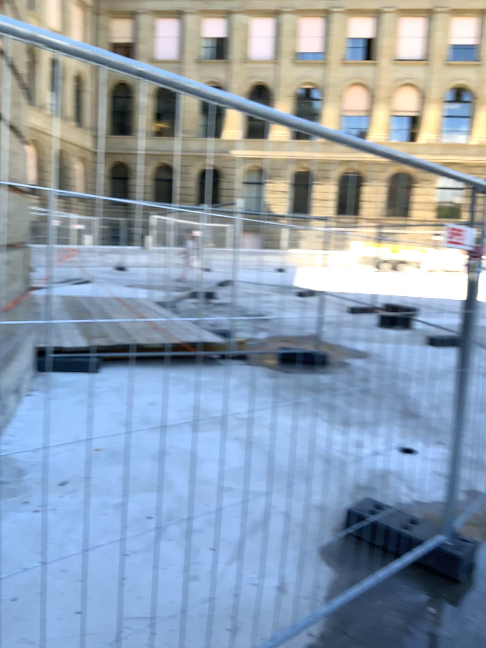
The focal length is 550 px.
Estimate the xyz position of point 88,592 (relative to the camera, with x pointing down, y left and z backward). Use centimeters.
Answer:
(122, 70, -246)

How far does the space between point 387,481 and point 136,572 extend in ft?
6.14

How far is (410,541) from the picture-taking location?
2959mm

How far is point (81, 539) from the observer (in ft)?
9.39

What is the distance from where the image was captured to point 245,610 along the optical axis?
244cm

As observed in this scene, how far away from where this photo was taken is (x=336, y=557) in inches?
114

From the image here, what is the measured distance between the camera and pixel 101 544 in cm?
282

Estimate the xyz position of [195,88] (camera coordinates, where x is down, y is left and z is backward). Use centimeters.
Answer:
(-57, 12, -134)

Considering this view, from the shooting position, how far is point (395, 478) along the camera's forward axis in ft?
12.4

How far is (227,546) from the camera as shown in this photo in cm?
288

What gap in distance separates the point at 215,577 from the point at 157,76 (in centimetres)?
225

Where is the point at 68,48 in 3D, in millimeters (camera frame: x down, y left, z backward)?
(-578, 371, -1151)

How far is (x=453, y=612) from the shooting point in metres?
2.51

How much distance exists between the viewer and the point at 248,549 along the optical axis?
2871mm
